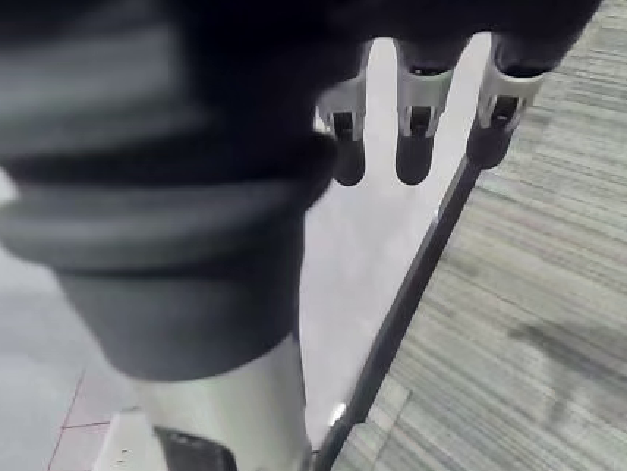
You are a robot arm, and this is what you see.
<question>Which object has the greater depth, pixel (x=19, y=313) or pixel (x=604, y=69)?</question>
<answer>pixel (x=604, y=69)</answer>
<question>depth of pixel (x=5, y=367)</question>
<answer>approximately 12.8 inches</answer>
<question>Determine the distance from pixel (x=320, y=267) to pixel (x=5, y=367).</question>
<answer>approximately 11.9 inches</answer>
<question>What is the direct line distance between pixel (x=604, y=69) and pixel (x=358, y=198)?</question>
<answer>approximately 14.6 inches</answer>
